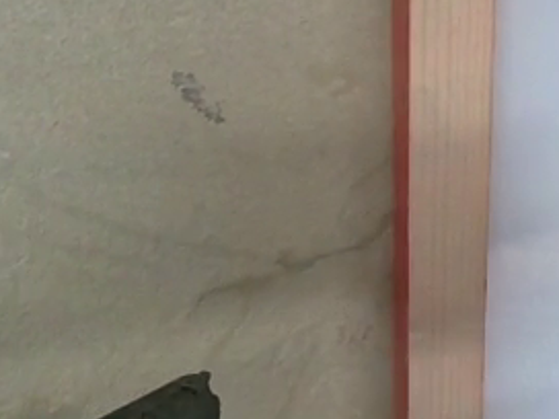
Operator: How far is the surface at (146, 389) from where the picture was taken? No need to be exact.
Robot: 198 millimeters
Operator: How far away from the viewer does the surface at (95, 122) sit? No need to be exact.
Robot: 182 millimeters
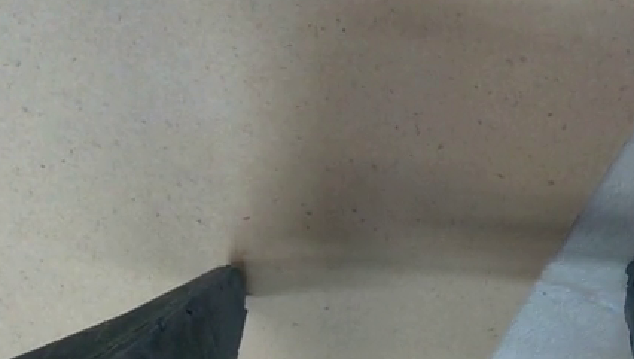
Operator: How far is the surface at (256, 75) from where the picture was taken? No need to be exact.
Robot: 134 millimeters
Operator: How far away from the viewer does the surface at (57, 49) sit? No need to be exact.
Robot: 141 millimeters
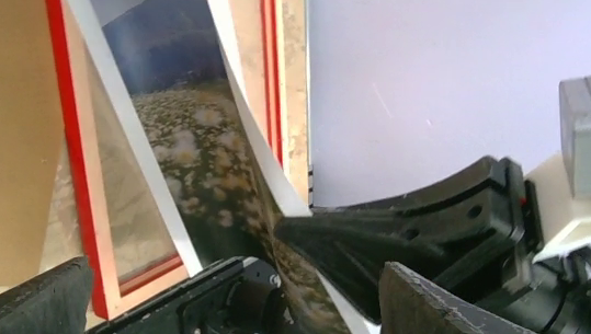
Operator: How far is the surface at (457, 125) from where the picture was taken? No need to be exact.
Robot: 720 millimeters
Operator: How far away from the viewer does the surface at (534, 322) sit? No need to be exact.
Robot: 227 millimeters
